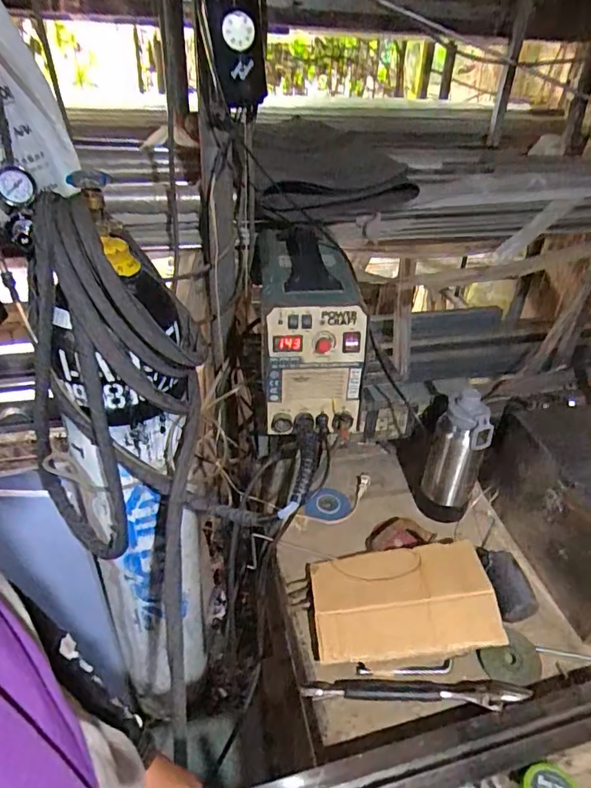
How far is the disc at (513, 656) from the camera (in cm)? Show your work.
Opposite edges: (477, 652), (541, 678)
Physical size ≈ 9.8 cm
Apparent size = sqrt((541 - 477)^2 + (678 - 652)^2) = 69 px
Focal length ≈ 510 px
Distance from the camera = focal length * physical size / apparent size = 510 * 9.8 / 69 = 72.4 cm
